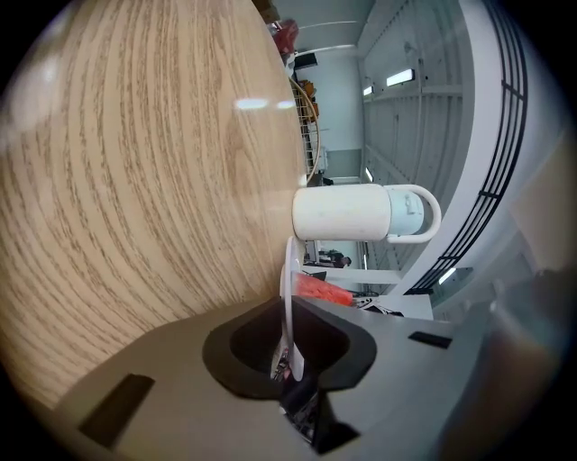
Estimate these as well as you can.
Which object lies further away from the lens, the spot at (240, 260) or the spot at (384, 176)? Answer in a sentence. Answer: Out of the spot at (240, 260) and the spot at (384, 176), the one further from the camera is the spot at (384, 176).
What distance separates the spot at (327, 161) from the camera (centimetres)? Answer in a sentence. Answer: Measured from the camera, the spot at (327, 161) is 568 centimetres away.
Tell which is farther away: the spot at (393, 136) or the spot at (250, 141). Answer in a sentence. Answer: Looking at the spot at (393, 136) and the spot at (250, 141), the one further back is the spot at (393, 136).
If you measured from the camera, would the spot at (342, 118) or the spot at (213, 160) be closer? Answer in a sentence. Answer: Comparing the spot at (342, 118) and the spot at (213, 160), the smaller distance from the camera belongs to the spot at (213, 160).
